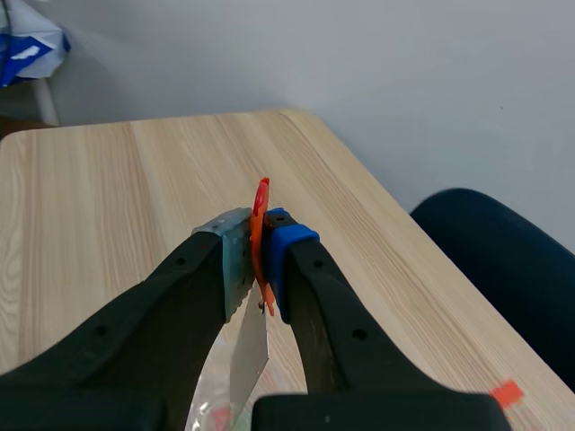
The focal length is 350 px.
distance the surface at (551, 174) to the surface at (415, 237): 48.8 cm
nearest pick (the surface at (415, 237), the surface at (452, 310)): The surface at (452, 310)
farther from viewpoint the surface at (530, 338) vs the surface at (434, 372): The surface at (530, 338)
